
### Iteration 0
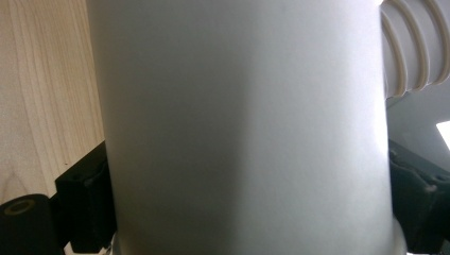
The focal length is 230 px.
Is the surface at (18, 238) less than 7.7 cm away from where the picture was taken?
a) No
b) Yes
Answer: b

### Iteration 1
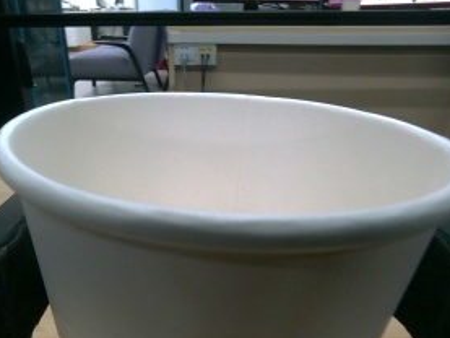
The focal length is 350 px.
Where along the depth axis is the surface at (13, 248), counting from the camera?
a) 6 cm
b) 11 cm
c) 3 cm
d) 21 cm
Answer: a
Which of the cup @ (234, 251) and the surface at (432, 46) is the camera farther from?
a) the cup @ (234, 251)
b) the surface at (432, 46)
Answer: b
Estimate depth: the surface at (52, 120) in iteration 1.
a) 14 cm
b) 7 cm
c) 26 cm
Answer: b
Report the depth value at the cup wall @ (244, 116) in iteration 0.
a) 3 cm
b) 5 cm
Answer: b
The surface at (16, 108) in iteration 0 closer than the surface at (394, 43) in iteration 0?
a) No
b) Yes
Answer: b
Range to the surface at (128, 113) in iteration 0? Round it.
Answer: 5 cm.
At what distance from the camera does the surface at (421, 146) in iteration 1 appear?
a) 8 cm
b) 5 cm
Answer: a
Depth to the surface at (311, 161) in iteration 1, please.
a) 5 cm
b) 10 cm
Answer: b
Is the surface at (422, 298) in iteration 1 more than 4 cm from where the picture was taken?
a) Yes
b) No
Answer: a
